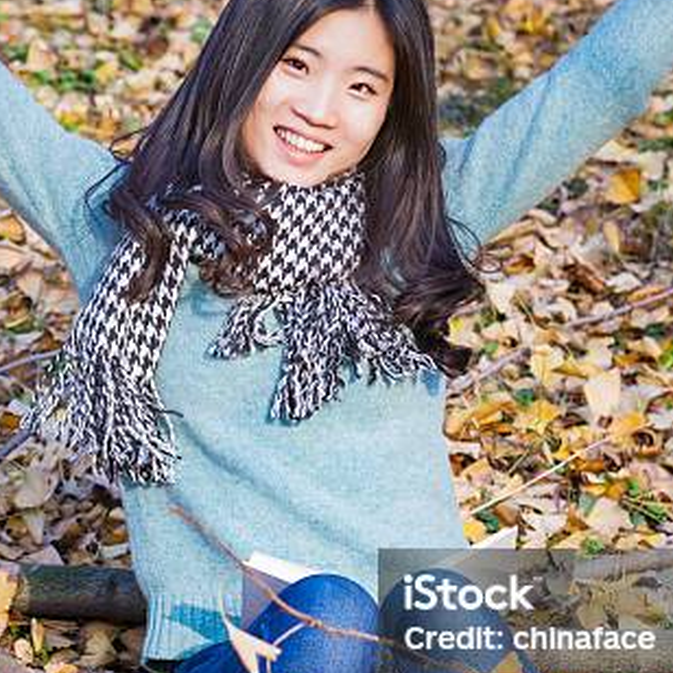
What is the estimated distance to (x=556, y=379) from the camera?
14.1 ft

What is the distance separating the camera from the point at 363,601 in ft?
8.67

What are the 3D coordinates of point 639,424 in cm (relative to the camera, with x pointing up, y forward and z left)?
(-21, 406, -72)

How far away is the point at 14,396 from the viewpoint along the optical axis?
418 centimetres

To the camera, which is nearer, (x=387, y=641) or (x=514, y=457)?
(x=387, y=641)

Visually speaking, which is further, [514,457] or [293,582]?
[514,457]

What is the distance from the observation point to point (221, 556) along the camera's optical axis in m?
2.94

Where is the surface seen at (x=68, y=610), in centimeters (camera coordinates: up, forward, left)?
(-56, 343, 55)

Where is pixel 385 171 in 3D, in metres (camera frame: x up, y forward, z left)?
(0.30, 3.07, -0.09)

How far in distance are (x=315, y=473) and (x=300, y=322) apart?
10.5 inches

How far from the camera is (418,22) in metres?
2.99

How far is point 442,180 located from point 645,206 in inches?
80.4

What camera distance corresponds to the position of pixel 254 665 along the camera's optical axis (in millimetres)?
2159

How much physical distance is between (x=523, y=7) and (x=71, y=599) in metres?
3.49

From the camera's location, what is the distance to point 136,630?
3.51 metres

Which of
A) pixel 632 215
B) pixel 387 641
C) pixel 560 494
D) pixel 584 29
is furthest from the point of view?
pixel 584 29

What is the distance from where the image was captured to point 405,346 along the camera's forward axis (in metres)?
2.99

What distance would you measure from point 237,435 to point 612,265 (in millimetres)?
2102

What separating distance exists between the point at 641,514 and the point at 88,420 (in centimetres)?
147

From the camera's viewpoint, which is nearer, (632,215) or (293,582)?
(293,582)

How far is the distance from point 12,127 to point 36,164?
0.26ft

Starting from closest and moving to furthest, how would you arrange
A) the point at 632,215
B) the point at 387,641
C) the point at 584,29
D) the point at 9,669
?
the point at 387,641 → the point at 9,669 → the point at 632,215 → the point at 584,29

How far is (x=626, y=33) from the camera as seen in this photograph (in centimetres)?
289
